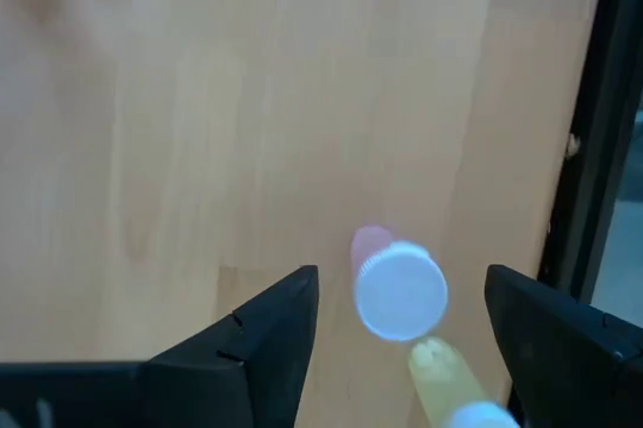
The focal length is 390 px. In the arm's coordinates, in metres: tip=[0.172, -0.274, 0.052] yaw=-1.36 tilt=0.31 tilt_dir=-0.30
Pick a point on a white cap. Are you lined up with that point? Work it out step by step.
White cap: at (397, 289)
Where the gripper would land: (398, 283)
Offset right in the image ≈ 0.000 m
Offset up in the image ≈ -0.002 m
Image right, in the arm's axes = (cos(yaw), sin(yaw)) = (cos(-1.36), sin(-1.36)) = (0.209, -0.978)
Image up, in the arm's axes = (-sin(yaw), cos(yaw)) = (0.978, 0.209)
Move = offset right × image right + offset up × image up = 0.000 × (0.209, -0.978) + (-0.002) × (0.978, 0.209) = (-0.002, 0.000) m
Target = tip + move = (0.172, -0.274) + (-0.002, 0.000) = (0.170, -0.274) m
Length of the move = √((-0.002)² + 0.000²) = 0.002 m
Lined up (within 0.02 m)? 0.002 < 0.02, so yes
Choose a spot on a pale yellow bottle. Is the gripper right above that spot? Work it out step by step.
Pale yellow bottle: at (450, 379)
Where the gripper would land: (398, 283)
Offset right in the image ≈ 0.026 m
Offset up in the image ≈ -0.044 m
Image right, in the arm's axes = (cos(yaw), sin(yaw)) = (cos(-1.36), sin(-1.36)) = (0.209, -0.978)
Image up, in the arm's axes = (-sin(yaw), cos(yaw)) = (0.978, 0.209)
Move = offset right × image right + offset up × image up = 0.026 × (0.209, -0.978) + (-0.044) × (0.978, 0.209) = (-0.038, -0.035) m
Target = tip + move = (0.172, -0.274) + (-0.038, -0.035) = (0.134, -0.309) m
Length of the move = √((-0.038)² + (-0.035)²) = 0.052 m
Lined up (within 0.02 m)? 0.052 ≥ 0.02, so no
